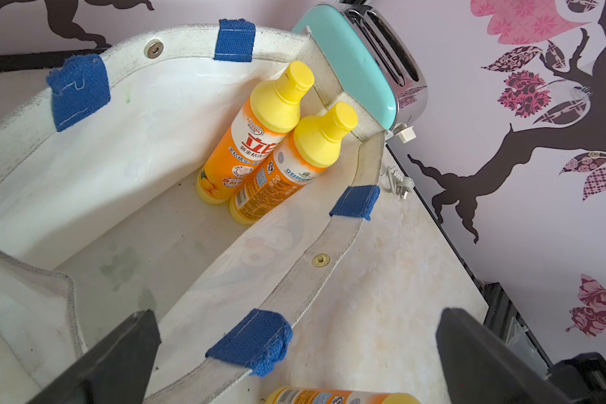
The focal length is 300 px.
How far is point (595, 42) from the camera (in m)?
0.526
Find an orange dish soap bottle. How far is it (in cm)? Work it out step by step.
Position in the image: (269, 115)
Opposite edges: (234, 118), (275, 146)
Size in the image = √((275 - 234)² + (146 - 118)²) = 50 px
Real size ≈ 5.1 cm
Distance from the camera = focal length · real size / size in the image = 300 · 5.1 / 50 = 30.6 cm
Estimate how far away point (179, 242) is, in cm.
38.7
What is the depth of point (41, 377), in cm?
26.5
